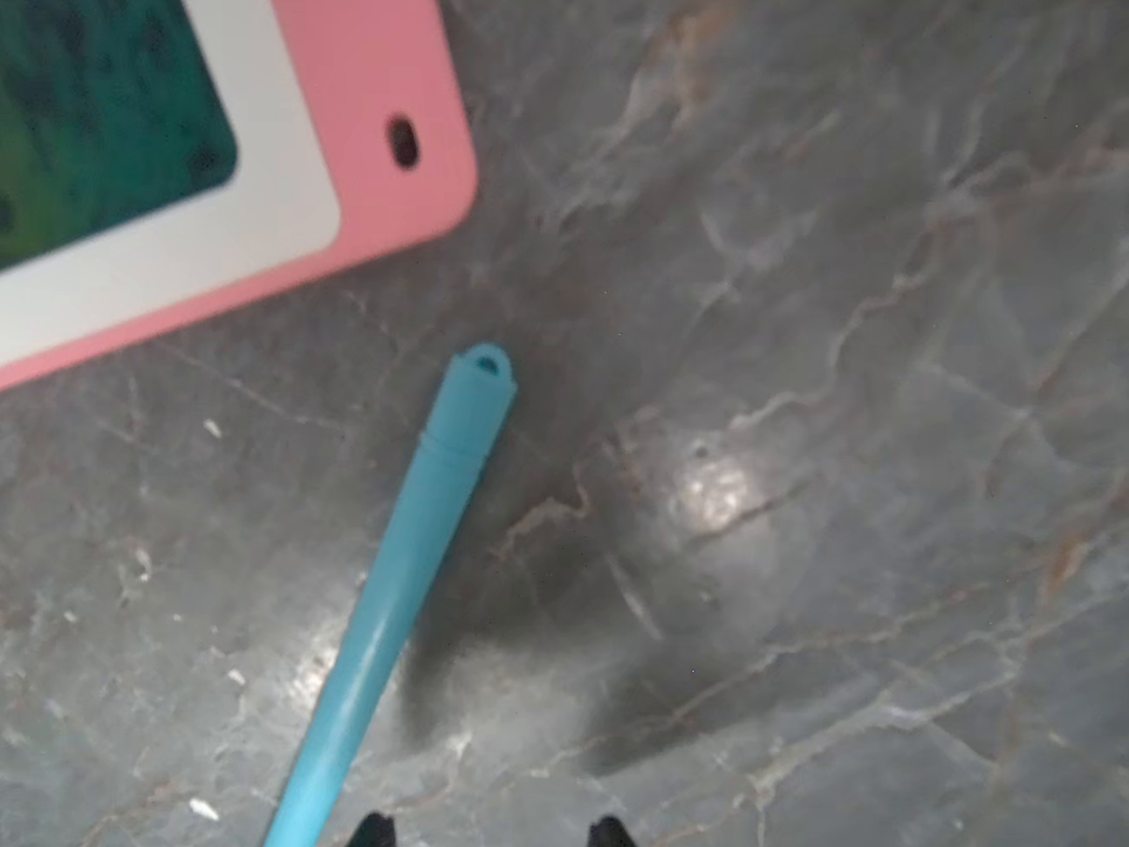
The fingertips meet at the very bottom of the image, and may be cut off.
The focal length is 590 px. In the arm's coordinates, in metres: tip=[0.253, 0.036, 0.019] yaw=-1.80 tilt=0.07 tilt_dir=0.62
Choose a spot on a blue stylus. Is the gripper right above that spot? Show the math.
Blue stylus: pixel (473, 399)
Where the gripper would land: (513, 777)
Error right in the picture ≈ -0.006 m
Error up in the picture ≈ 0.066 m
Picture right, in the arm's axes = (cos(yaw), sin(yaw)) = (cos(-1.80), sin(-1.80)) = (-0.227, -0.974)
Picture up, in the arm's axes = (-sin(yaw), cos(yaw)) = (0.974, -0.227)
Move = error right * picture right + error up * picture up = -0.006 * (-0.227, -0.974) + 0.066 * (0.974, -0.227) = (0.066, -0.009) m
Target = tip + move = (0.253, 0.036) + (0.066, -0.009) = (0.319, 0.027) m
Length of the move = sqrt(0.066^2 + (-0.009)^2) = 0.067 m
Lined up (within 0.02 m)? 0.067 >= 0.02, so no
